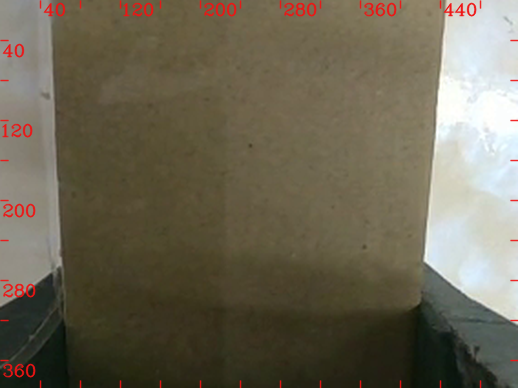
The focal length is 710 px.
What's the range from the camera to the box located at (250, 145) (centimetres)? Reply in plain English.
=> I'd estimate 9.3 cm.
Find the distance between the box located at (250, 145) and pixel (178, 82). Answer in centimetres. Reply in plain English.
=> Roughly 1.2 cm in a straight line.
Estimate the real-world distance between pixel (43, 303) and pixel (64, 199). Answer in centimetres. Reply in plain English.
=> approx 2.0 cm
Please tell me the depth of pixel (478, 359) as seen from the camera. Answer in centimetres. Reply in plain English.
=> 8.4 cm or so.
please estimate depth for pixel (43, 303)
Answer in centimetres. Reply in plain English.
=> 10.5 cm or so.
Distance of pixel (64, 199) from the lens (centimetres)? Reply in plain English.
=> Depth: 9.4 cm.
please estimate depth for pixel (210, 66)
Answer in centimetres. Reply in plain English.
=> Depth: 9.0 cm.
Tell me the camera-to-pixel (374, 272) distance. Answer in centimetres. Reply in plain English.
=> I'd say 10.1 cm.
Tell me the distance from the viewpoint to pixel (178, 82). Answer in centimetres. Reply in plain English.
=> About 9.0 cm.
